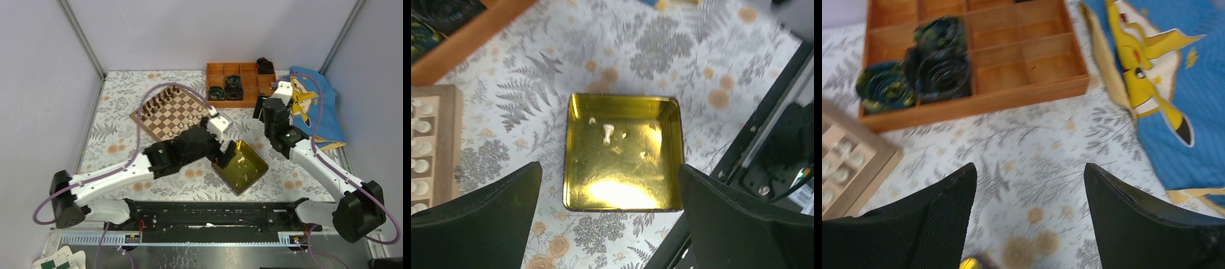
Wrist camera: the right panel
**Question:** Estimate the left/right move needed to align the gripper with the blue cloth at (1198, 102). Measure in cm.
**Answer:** About 26.2 cm right.

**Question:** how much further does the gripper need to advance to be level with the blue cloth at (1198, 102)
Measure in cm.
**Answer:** Looks like 20.9 cm.

